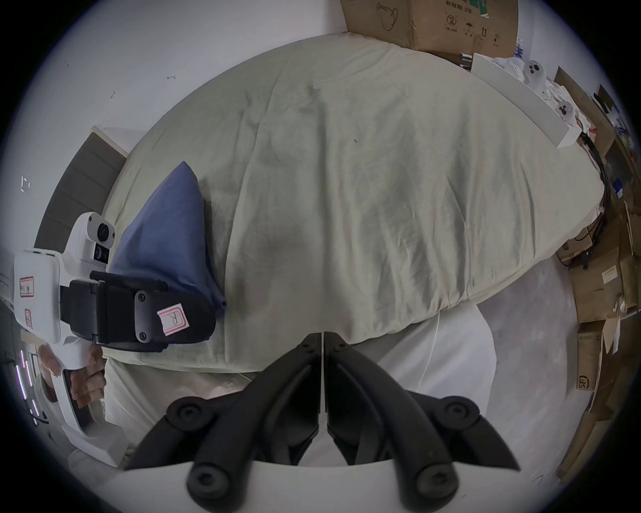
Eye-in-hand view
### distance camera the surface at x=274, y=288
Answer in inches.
6.1 in

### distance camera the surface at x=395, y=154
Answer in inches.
6.5 in

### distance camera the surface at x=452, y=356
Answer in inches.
4.3 in

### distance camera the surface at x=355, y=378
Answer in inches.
2.5 in

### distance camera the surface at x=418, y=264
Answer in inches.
5.3 in

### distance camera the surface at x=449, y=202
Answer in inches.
5.5 in

